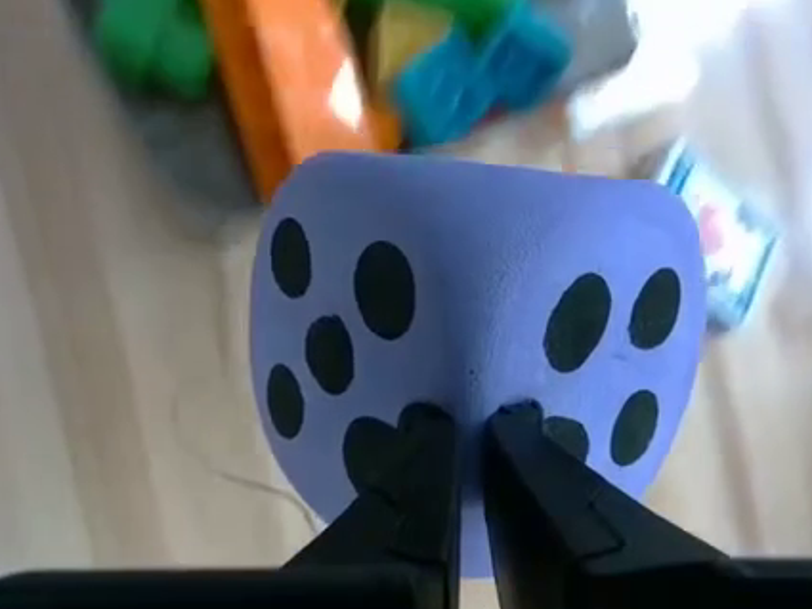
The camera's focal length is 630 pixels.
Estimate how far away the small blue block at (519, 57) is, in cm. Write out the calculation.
Real size: about 3.4 cm
Edge pixels: (489, 34), (554, 83)
Size in pixels = sqrt((554 - 489)^2 + (83 - 34)^2) = 81 px
Depth = focal length * real size / size in pixels = 630 * 3.4 / 81 = 26.4 cm
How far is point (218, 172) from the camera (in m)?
0.257
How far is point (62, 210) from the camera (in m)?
0.235
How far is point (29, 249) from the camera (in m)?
0.232
